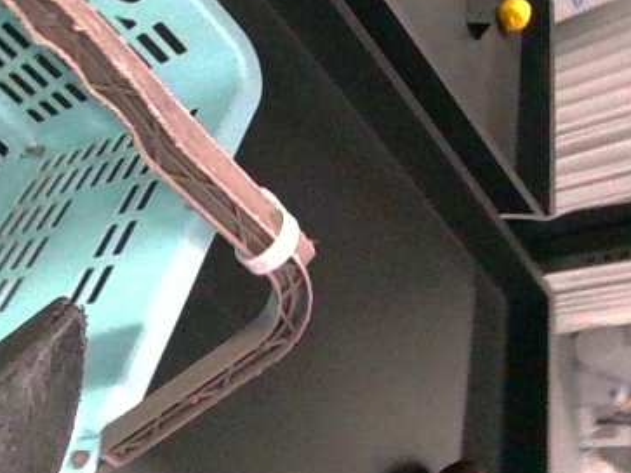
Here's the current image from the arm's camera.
The distance from the camera to the surface at (x=358, y=18) comes out to 30.2 inches.
The distance from the camera to the surface at (x=193, y=47) comes out to 16.7 inches.
The distance from the camera to the surface at (x=37, y=122) comes out to 18.9 inches.
The distance from the camera to the surface at (x=77, y=66) comes out to 6.8 inches.
The distance from the camera to the surface at (x=13, y=381) comes out to 3.1 inches.
The distance from the camera to the surface at (x=51, y=120) comes out to 18.8 inches.
As far as I can tell, the surface at (x=108, y=249) is 14.9 inches from the camera.
